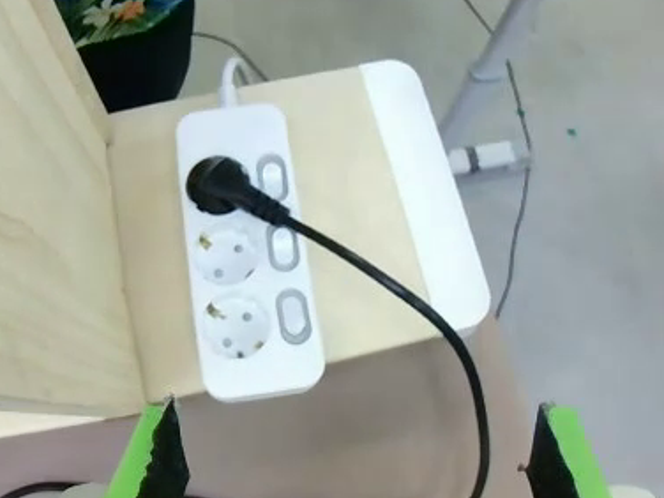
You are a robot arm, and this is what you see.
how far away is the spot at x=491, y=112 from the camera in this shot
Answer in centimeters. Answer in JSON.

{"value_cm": 153.5}

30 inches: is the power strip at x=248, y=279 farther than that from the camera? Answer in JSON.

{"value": false}

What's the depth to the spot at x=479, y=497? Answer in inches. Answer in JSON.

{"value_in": 16.1}

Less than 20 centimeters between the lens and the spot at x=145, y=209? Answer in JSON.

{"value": false}

